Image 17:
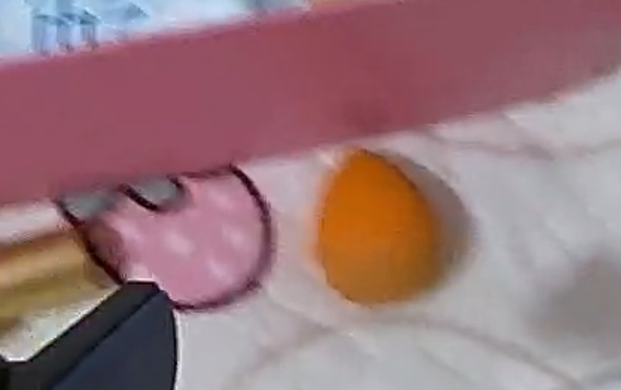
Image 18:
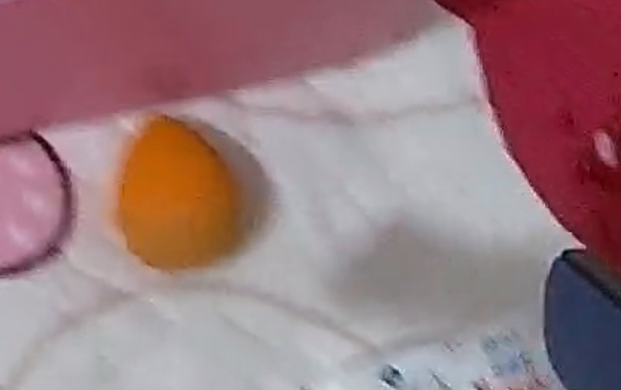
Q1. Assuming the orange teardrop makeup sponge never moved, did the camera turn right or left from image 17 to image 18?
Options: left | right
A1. right

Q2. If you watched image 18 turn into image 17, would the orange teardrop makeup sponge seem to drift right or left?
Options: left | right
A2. right

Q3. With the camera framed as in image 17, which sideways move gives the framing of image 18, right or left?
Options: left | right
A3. right

